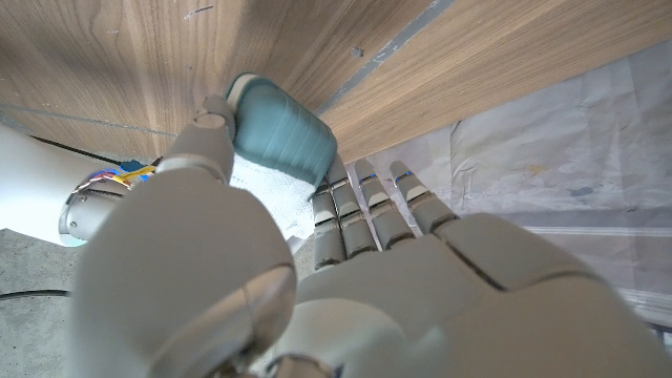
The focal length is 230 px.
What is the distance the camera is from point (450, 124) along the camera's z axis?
485 millimetres

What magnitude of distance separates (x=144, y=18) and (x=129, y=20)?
0.055 ft

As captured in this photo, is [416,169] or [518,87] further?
[416,169]

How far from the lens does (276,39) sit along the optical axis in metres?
0.26

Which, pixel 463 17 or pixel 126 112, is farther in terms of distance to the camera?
pixel 126 112

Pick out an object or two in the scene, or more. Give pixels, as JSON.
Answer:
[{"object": "teal case", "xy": [280, 132]}]

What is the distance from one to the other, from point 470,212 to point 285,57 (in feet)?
1.29

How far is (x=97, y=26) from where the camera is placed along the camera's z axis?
244 millimetres

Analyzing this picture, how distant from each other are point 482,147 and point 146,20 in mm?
510

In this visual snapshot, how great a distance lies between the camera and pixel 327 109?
41.7 cm

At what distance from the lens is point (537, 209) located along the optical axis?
1.151 feet

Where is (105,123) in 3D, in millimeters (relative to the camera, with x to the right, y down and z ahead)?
(-441, -129, 457)

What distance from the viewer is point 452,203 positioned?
18.34 inches

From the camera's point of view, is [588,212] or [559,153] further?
[559,153]

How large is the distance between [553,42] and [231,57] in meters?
0.38

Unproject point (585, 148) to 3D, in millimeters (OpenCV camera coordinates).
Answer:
(346, -58, 317)

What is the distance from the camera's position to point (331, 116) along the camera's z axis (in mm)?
441

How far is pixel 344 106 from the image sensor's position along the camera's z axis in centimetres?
41.1
